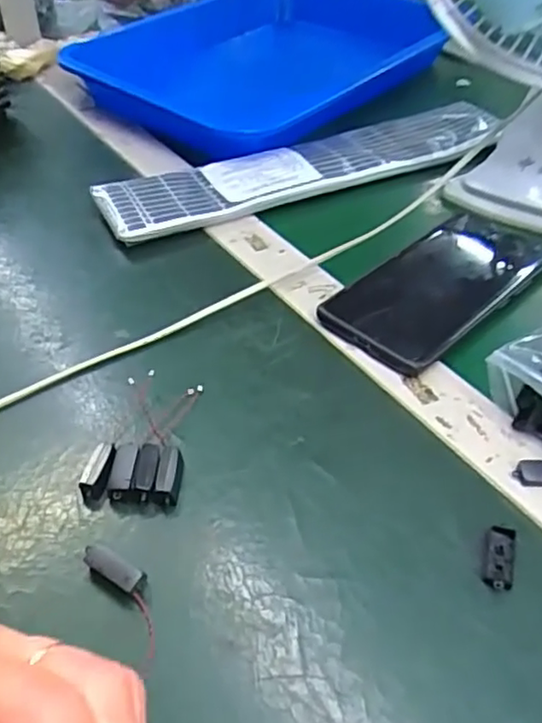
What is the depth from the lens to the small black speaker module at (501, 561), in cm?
29.0
